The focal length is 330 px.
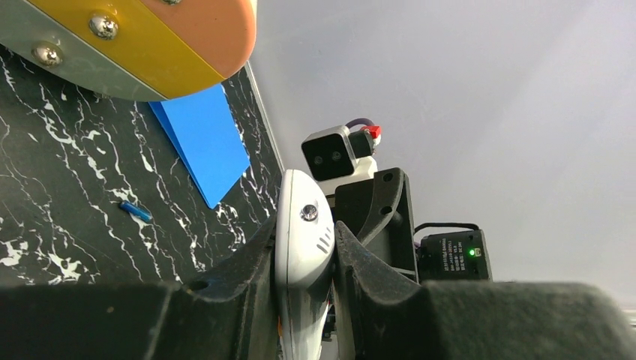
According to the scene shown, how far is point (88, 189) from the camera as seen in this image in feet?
1.205

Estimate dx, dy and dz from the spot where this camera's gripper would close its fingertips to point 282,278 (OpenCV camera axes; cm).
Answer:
(-0.7, 1.2, -4.8)

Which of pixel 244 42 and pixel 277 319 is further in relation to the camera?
pixel 244 42

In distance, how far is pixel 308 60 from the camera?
73.5 cm

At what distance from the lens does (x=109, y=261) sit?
0.377 meters

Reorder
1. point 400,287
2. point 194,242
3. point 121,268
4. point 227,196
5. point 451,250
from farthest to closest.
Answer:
1. point 227,196
2. point 194,242
3. point 121,268
4. point 451,250
5. point 400,287

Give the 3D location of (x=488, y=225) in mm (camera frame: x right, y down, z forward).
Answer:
(408, 97, 744)

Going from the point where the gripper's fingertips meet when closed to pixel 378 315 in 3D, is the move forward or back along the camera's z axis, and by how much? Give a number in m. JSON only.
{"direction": "back", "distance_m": 0.101}

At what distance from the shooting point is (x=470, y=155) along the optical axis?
696mm

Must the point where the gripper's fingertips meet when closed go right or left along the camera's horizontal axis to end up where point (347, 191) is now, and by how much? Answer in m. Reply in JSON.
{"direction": "right", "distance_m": 0.031}

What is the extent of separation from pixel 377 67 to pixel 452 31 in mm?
155

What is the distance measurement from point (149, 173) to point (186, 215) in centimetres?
8.7

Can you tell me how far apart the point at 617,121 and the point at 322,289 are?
743 mm

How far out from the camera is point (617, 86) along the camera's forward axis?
56.3 cm

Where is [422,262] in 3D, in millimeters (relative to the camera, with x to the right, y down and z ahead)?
(96, 69, 282)

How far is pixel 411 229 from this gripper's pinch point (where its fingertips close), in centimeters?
10.5

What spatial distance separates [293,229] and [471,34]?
0.661m

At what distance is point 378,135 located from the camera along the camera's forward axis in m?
0.293

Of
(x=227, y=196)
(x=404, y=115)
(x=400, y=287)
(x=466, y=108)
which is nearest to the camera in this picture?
(x=400, y=287)

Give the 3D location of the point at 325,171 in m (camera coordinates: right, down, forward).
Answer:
(0.012, -0.011, 0.292)

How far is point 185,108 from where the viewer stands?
50.3cm

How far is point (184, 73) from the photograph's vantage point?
331 millimetres

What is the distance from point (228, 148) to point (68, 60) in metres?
0.311

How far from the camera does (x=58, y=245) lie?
0.331 metres

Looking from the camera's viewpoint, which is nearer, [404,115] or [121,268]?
[121,268]

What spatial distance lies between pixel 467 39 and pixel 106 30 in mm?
602
